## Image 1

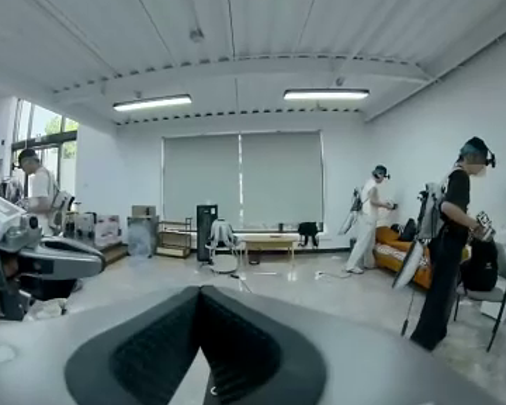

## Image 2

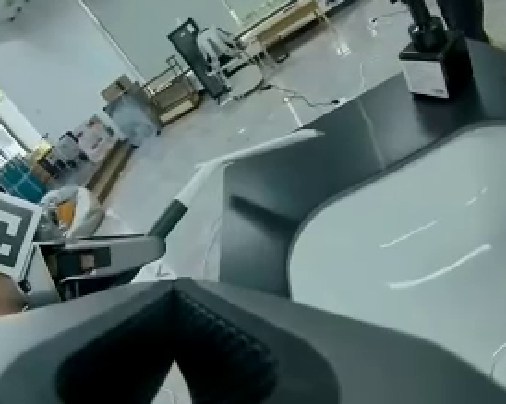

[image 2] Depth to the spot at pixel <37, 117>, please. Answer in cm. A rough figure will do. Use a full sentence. The estimated depth of the spot at pixel <37, 117> from the camera is 417 centimetres.
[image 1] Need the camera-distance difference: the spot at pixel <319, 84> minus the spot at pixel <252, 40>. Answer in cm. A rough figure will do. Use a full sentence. Taking the spot at pixel <252, 40> as the reference, the spot at pixel <319, 84> is farther away by 129 centimetres.
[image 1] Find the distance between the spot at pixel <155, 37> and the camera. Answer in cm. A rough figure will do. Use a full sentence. From the look of it, the spot at pixel <155, 37> is 176 centimetres from the camera.
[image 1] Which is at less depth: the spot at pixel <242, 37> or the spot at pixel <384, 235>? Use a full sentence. Of the spot at pixel <242, 37> and the spot at pixel <384, 235>, the lower depth value goes to the spot at pixel <242, 37>.
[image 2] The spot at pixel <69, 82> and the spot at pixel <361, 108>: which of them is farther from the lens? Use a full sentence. Of the spot at pixel <69, 82> and the spot at pixel <361, 108>, the more remote from the camera is the spot at pixel <69, 82>.
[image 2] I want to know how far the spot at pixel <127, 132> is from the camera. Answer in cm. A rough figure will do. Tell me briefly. The spot at pixel <127, 132> sits 398 centimetres from the camera.
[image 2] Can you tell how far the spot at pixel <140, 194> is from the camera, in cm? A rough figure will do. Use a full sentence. The estimated depth of the spot at pixel <140, 194> from the camera is 284 centimetres.
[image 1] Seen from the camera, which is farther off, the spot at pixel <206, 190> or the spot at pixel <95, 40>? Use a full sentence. As for the spot at pixel <206, 190> and the spot at pixel <95, 40>, the farther away is the spot at pixel <206, 190>.
